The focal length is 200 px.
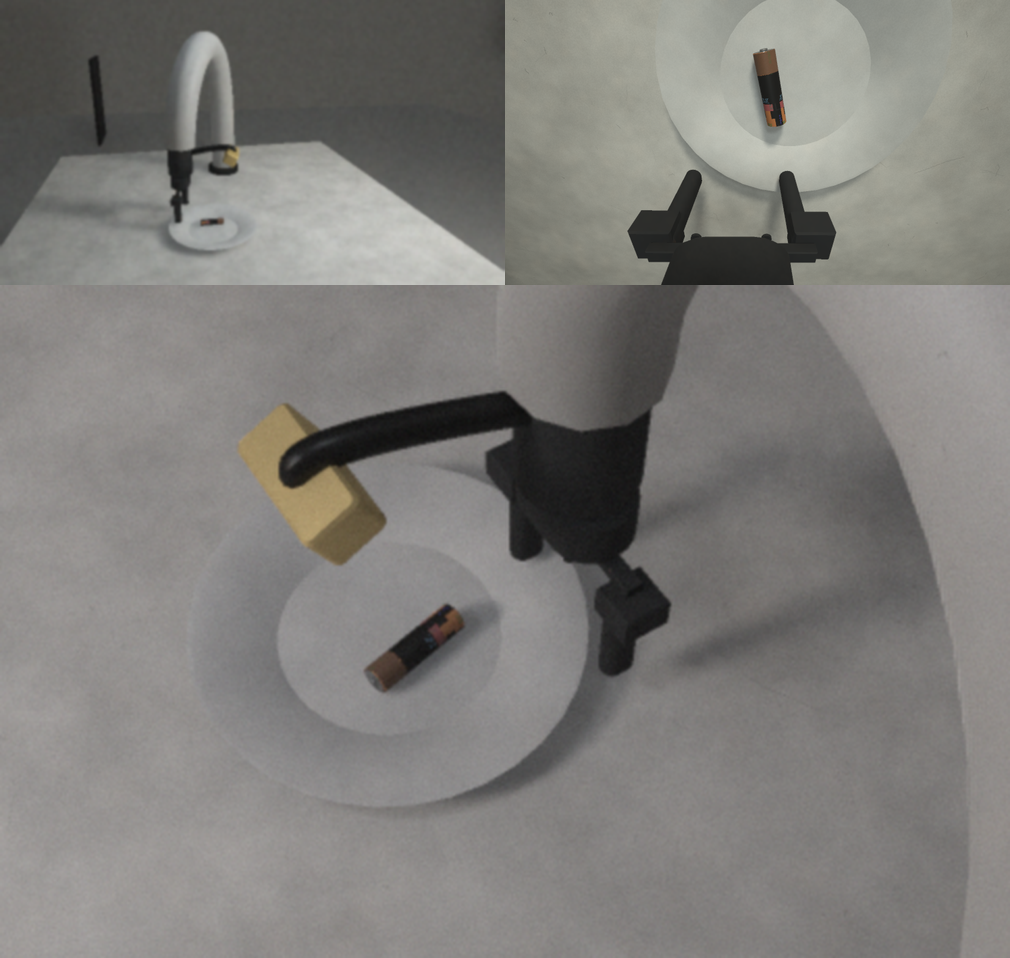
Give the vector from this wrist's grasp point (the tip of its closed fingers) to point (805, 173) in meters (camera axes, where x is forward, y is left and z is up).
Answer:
(0.004, -0.054, 0.003)

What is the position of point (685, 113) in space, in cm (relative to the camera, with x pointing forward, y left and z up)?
(14.8, 5.3, 2.1)

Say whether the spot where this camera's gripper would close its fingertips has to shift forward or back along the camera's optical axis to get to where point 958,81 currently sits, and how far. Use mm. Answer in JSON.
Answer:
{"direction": "back", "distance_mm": 23}

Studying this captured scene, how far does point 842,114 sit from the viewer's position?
0.500 ft

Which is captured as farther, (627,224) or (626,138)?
(627,224)

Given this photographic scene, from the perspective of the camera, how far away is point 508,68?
0.496 ft

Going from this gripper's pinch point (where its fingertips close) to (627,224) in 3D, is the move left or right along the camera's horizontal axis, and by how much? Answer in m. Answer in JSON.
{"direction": "left", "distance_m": 0.131}

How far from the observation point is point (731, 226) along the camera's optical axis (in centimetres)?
22.1

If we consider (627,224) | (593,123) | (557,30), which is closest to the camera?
(557,30)

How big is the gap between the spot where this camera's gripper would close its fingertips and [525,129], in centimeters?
19.1

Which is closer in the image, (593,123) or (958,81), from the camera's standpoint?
(958,81)

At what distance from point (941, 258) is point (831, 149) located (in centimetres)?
20.7

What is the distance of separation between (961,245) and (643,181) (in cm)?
34.0

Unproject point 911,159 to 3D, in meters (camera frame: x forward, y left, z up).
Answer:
(0.172, -0.131, -0.014)

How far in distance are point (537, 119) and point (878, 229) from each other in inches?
13.13

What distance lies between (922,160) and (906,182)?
0.024 m

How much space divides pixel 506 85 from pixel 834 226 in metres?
0.312

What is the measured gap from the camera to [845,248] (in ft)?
0.754

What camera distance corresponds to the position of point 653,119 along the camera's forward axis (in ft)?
0.543

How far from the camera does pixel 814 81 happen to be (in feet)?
0.467

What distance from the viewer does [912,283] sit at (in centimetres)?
25.6

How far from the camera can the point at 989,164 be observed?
6.75 inches

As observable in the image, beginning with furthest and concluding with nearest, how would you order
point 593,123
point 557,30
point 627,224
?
1. point 627,224
2. point 593,123
3. point 557,30

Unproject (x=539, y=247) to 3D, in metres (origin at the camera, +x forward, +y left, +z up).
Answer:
(0.253, 0.272, -0.130)

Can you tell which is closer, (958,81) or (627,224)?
(958,81)

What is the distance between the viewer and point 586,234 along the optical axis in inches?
9.38

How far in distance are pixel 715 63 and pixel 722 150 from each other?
65mm
